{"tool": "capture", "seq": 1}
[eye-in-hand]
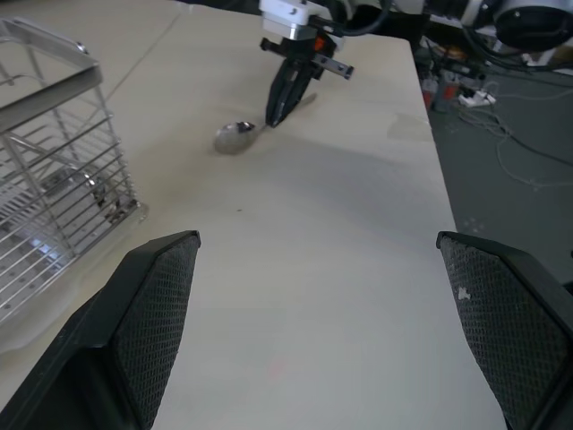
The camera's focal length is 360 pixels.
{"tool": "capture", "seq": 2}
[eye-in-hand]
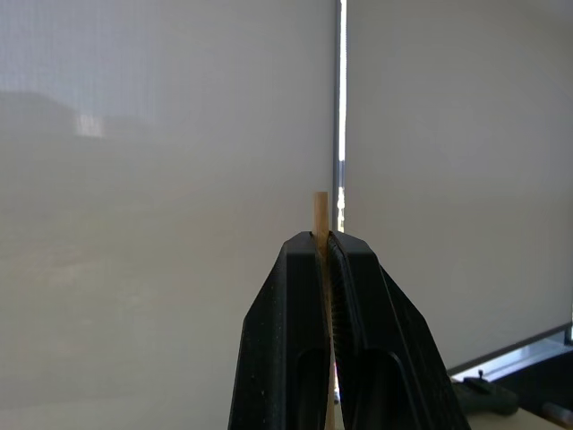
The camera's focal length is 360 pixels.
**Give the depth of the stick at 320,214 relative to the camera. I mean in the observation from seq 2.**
4.2 inches

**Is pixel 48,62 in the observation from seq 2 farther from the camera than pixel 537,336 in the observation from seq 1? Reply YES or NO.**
YES

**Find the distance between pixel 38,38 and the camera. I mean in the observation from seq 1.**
8.1 inches

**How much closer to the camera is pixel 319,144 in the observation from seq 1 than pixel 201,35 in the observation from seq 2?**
3.4 inches

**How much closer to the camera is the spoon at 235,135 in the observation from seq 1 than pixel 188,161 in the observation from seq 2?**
4.2 inches

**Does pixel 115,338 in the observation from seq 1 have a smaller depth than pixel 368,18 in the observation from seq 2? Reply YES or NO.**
YES

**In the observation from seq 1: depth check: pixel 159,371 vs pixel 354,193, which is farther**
pixel 354,193

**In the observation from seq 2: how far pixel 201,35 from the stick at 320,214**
17.9 inches

